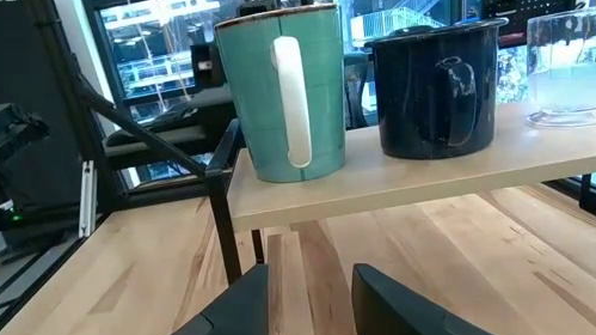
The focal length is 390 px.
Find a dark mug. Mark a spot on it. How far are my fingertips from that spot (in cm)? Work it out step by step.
Where the fingertips would meet: at (316, 280), depth ≈ 10.9 cm
Dark mug: at (432, 93), depth ≈ 26.6 cm
Ahead = object depth - fingertip depth = 26.6 - 10.9 = 15.7 cm
Right of the fingertips ≈ 9.6 cm
Down from the fingertips ≈ -10.1 cm
Distance = sqrt(ahead^2 + right^2 + down^2) = sqrt(15.7^2 + 9.6^2 + (-10.1)^2) = 21.0 cm
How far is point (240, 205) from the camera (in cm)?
27.3
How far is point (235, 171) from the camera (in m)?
0.351
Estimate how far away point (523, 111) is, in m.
0.373
